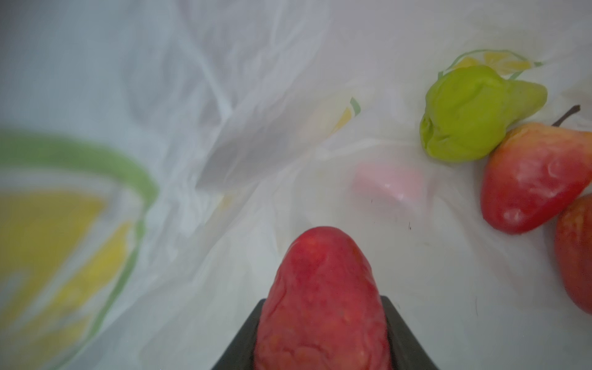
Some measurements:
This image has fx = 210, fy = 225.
the green fruit at (464, 115) depth beyond the red fruit at (320, 272): 3 inches
further back: pixel (459, 129) or pixel (396, 358): pixel (459, 129)
the green fruit at (464, 115) → pixel (545, 144) length: 2 inches
depth to pixel (545, 144): 5 inches
depth at pixel (490, 134): 6 inches
pixel (463, 134) z-depth: 6 inches
pixel (511, 234) distance from lens: 6 inches
